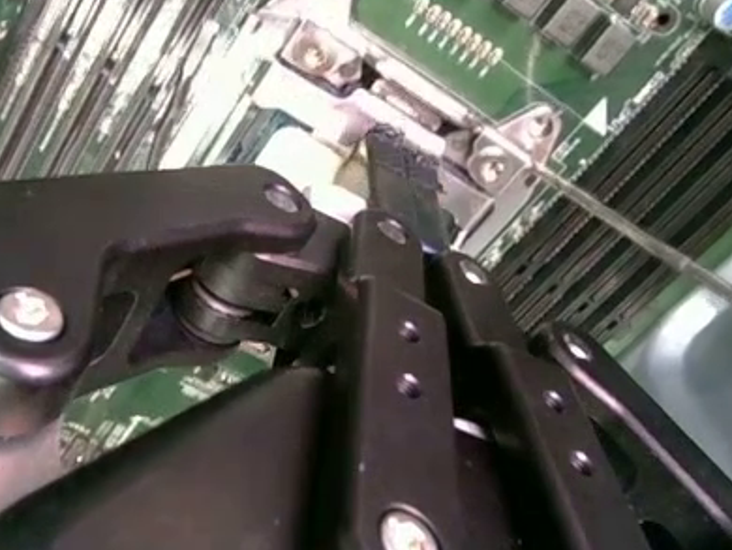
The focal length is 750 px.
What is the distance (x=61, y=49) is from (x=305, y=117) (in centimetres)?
5.2

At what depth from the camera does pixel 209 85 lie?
0.16m

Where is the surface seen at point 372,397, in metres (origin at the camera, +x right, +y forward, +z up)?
(0.001, 0.078, -0.013)

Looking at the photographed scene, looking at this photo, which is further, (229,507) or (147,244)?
(147,244)

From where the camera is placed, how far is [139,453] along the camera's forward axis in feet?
0.22

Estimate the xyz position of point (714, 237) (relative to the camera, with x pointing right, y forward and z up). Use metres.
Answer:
(0.083, 0.182, 0.009)

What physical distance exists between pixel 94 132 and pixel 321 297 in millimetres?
77

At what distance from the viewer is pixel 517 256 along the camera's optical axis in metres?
0.18

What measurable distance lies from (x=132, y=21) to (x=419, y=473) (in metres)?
0.12

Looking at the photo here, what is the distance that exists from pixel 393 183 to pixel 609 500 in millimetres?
76

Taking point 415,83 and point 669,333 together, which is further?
point 669,333

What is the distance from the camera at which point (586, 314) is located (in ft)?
0.63

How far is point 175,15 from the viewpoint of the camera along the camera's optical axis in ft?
0.48

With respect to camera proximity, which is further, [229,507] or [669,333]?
[669,333]

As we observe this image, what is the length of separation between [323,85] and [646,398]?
0.09 meters

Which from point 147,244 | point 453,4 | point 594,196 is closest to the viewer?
point 147,244

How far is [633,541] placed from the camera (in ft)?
0.26

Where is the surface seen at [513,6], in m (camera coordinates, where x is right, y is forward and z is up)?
(0.029, 0.144, 0.053)

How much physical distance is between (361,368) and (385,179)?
0.07m

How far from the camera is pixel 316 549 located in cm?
6.5

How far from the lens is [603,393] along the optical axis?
0.11m

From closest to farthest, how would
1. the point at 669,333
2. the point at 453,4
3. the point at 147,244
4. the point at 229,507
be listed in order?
the point at 229,507
the point at 147,244
the point at 453,4
the point at 669,333

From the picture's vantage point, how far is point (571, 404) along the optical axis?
0.10m
